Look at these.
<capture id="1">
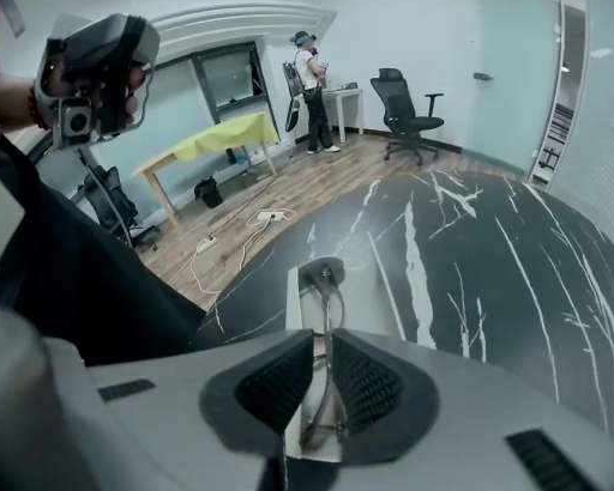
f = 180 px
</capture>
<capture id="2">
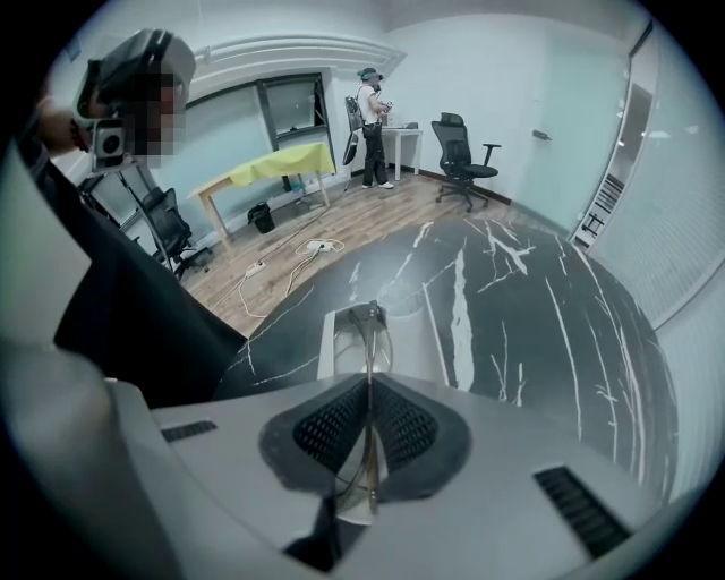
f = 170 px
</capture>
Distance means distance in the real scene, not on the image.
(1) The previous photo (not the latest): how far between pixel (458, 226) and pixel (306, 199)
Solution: Best guess: 4.9 feet.
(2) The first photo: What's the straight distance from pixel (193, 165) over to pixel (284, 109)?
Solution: I'd say 5.3 feet.
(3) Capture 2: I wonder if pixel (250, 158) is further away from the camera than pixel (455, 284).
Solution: yes
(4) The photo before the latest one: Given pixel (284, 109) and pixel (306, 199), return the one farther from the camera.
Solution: My answer is pixel (284, 109).
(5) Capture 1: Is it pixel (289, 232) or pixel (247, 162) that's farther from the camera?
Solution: Farther: pixel (247, 162)
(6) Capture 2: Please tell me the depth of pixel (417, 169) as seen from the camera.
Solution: 8.2 feet or so.
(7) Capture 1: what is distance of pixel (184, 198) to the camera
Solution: It's roughly 7.0 feet from the lens.
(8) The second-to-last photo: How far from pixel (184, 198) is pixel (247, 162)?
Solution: Best guess: 3.3 feet.
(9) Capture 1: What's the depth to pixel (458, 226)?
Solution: Roughly 0.6 feet from the viewpoint.
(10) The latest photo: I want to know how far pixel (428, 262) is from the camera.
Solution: Its depth is about 0.7 feet.
